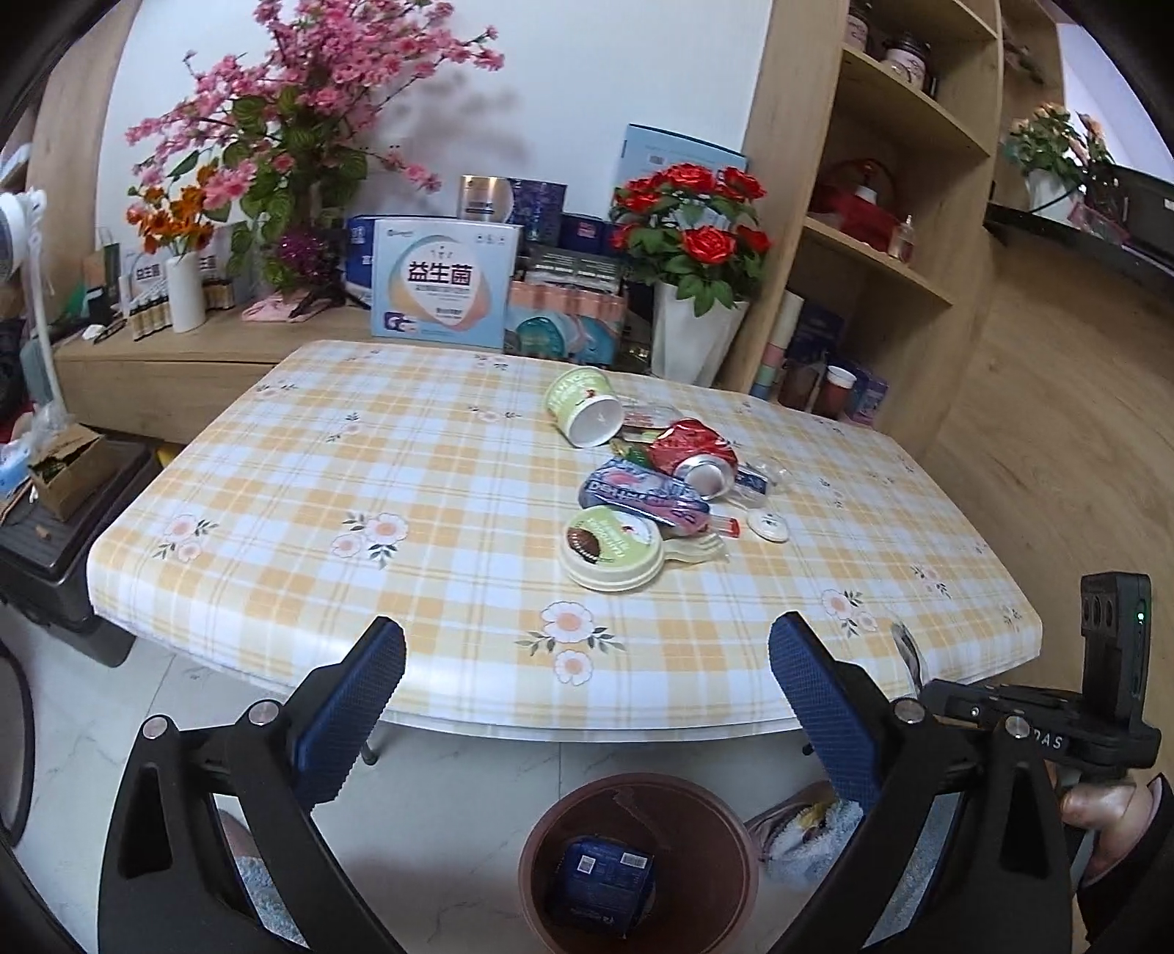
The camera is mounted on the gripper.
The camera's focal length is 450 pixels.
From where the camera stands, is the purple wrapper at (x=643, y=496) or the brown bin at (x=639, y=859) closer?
The purple wrapper is nearer.
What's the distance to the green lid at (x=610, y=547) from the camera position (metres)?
Close to 0.360 metres.
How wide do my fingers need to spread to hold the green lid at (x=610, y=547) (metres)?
Close to 0.084 metres.
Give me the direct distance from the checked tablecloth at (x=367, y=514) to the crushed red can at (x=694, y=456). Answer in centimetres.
It's about 32.0 centimetres.
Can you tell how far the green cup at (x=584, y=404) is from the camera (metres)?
0.479 metres.
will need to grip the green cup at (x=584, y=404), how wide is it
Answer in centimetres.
Probably around 7.3 centimetres.
